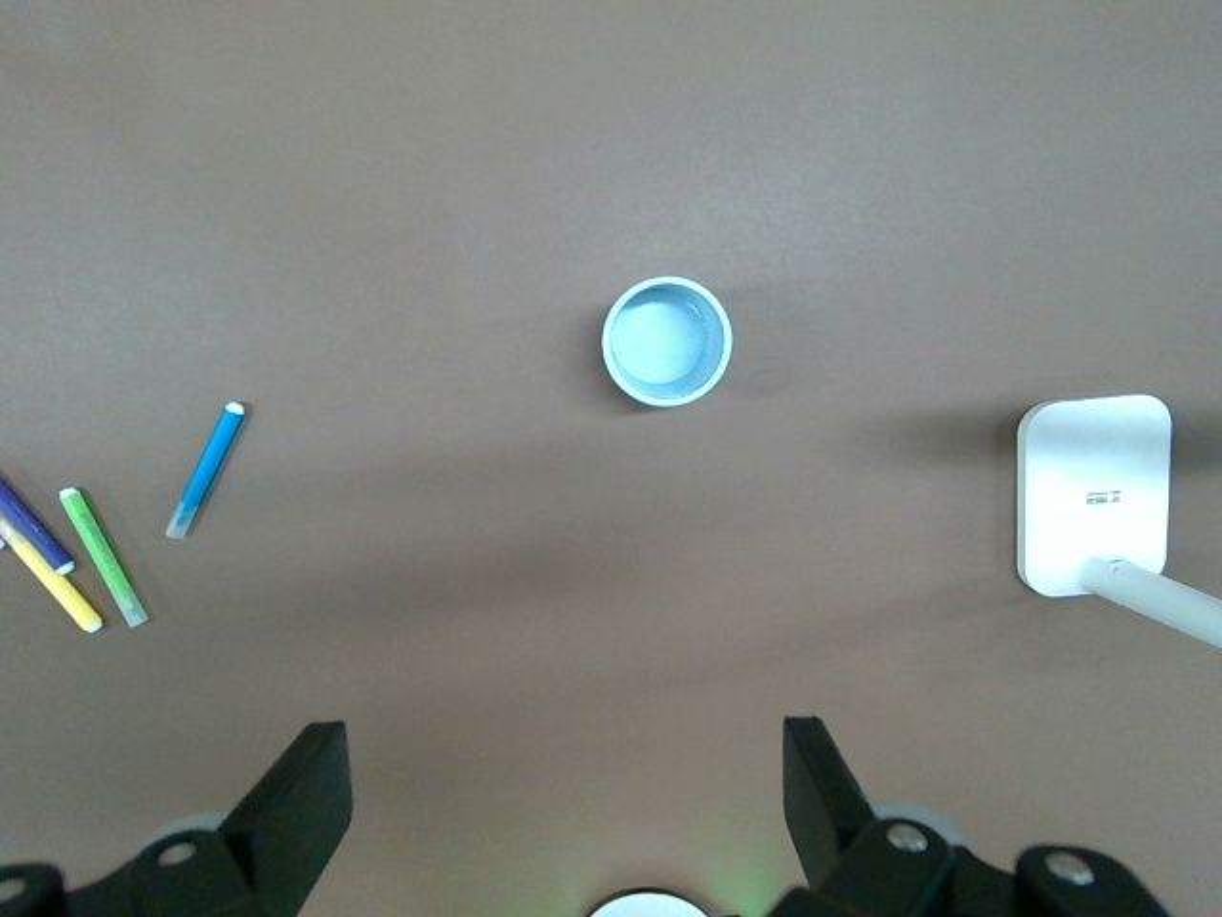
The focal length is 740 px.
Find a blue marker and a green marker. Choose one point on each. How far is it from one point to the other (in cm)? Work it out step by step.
Blue marker: at (205, 469), depth ≈ 62.0 cm
Green marker: at (104, 553), depth ≈ 64.4 cm
Offset in the image plane ≈ 12.7 cm
Depth offset = 64.4 - 62.0 = 2.4 cm
Distance = sqrt(offset in the image plane^2 + depth offset^2) = sqrt(12.7^2 + 2.4^2) = 12.9 cm
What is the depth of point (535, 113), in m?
0.582
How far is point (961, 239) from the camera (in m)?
0.593
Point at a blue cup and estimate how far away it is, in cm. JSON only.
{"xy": [667, 342], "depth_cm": 60.8}
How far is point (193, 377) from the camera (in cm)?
62.4
